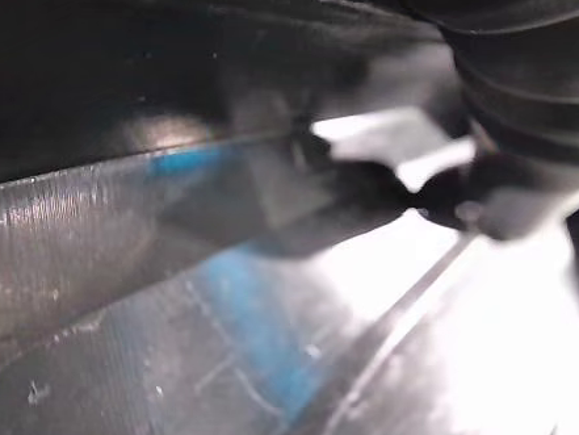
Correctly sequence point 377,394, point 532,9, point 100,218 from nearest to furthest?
point 532,9 < point 100,218 < point 377,394

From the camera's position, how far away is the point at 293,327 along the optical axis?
10.6 cm

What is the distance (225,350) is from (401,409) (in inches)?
2.14

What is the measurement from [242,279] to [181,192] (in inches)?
0.99

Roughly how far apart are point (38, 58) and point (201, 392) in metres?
0.065

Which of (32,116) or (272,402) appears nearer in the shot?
(32,116)

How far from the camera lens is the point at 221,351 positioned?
0.279 ft

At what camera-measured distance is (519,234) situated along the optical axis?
0.346ft

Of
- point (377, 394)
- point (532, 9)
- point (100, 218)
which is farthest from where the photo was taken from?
point (377, 394)

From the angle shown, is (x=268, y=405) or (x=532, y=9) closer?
(x=532, y=9)

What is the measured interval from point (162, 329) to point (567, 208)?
0.284ft

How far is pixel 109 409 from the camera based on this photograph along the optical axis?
2.76 inches

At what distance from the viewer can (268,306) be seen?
0.103 meters

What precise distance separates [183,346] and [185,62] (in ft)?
0.179

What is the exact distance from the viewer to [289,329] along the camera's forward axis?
0.344ft

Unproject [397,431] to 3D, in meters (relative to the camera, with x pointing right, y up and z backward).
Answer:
(0.028, -0.056, -0.106)

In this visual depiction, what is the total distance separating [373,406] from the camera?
0.344ft

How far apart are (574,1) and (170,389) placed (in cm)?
8.6

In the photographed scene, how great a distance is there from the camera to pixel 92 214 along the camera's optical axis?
0.077 metres

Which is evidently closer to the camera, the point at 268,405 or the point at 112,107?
the point at 112,107

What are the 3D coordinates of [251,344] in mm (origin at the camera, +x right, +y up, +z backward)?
(-9, -30, -91)

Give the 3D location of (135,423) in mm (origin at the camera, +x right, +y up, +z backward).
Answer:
(-29, -38, -71)

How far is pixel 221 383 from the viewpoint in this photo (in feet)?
0.272
